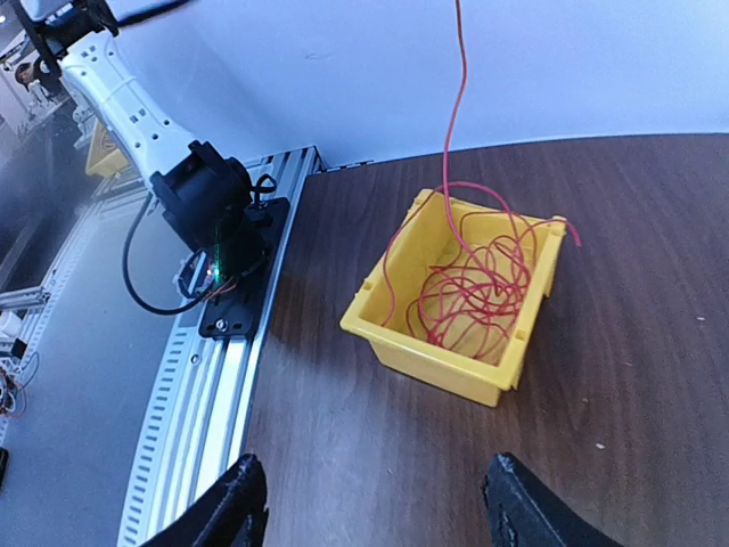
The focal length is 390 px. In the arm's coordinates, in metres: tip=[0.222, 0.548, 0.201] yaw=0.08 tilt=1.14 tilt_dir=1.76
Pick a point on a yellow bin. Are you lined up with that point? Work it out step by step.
Yellow bin: at (426, 244)
Where the gripper would land if it went straight down: (439, 518)
Error right in the picture ≈ 0.015 m, ignoring height (the point only appears left of the landing spot because of the viewpoint)
Error up in the picture ≈ 0.209 m
Picture right, in the arm's axes = (cos(yaw), sin(yaw)) = (cos(0.08), sin(0.08)) = (0.997, 0.080)
Picture up, in the arm's axes = (-sin(yaw), cos(yaw)) = (-0.080, 0.997)
Move = error right · picture right + error up · picture up = 0.015 · (0.997, 0.080) + 0.209 · (-0.080, 0.997) = (-0.002, 0.210) m
Target = tip + move = (0.222, 0.548) + (-0.002, 0.210) = (0.220, 0.758) m
Length of the move = √((-0.002)² + 0.210²) = 0.210 m
Lined up (within 0.02 m)? 0.210 ≥ 0.02, so no
